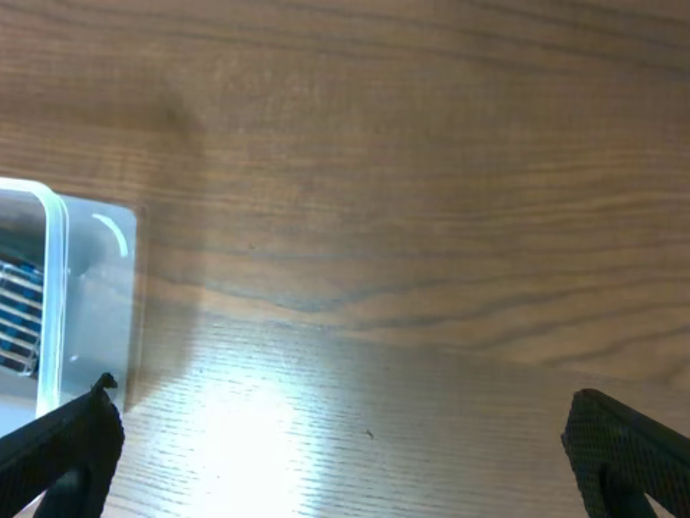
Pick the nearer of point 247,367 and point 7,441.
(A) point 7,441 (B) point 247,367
A
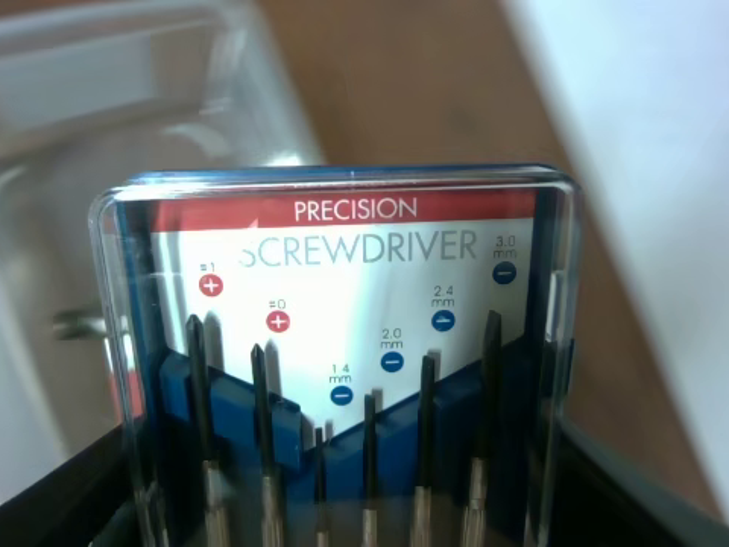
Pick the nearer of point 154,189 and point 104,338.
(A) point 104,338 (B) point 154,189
B
